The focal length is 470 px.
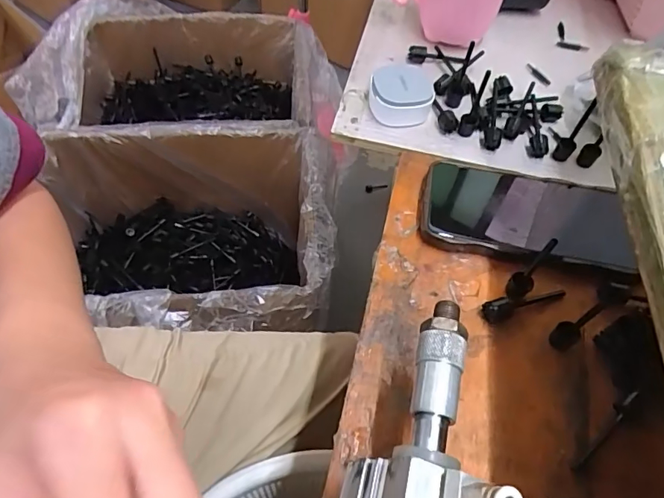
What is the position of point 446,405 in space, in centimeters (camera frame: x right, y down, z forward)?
(5.3, 7.3, 22.0)

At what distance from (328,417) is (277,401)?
0.051 metres

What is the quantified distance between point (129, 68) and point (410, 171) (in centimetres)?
87.5

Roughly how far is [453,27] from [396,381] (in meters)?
0.386

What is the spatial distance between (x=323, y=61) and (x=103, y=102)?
1.549 feet

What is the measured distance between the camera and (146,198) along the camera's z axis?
2.872 feet

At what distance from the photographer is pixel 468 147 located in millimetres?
415

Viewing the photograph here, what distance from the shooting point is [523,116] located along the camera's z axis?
426 mm

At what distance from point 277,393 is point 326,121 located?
0.697m

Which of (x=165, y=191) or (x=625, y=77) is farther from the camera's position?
(x=165, y=191)

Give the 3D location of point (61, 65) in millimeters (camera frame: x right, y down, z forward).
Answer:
(-450, -306, 789)

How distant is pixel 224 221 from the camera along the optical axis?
903 millimetres

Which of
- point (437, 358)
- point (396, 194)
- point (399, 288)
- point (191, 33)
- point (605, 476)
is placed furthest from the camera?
point (191, 33)

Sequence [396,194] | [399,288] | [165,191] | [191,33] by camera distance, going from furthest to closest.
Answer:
[191,33] > [165,191] > [396,194] > [399,288]

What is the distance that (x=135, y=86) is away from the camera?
102.8 centimetres

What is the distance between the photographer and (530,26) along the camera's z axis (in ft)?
1.702

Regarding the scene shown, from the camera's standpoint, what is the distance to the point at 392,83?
1.370 feet

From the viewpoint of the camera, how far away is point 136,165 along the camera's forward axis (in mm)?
808

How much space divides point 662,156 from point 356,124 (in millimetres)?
253

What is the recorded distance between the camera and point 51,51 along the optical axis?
0.809 meters

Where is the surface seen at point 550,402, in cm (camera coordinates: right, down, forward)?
(13.6, 9.6, 29.5)

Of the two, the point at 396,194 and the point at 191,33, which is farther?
the point at 191,33

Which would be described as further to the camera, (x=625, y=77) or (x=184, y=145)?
(x=184, y=145)
